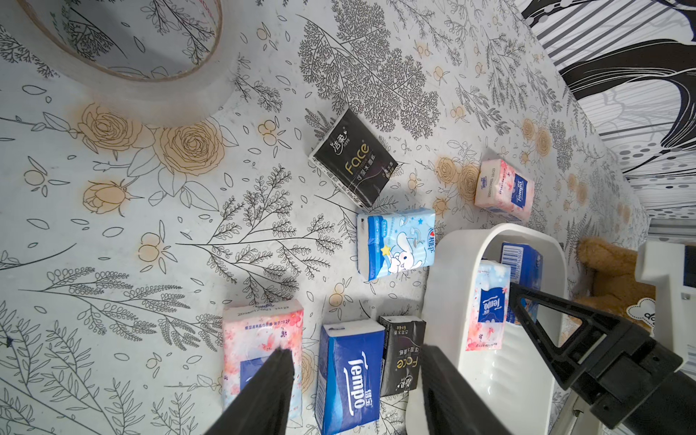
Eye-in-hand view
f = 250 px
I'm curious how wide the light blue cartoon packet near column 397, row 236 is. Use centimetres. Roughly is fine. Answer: 5
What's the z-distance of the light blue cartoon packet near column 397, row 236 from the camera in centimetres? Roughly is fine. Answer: 21
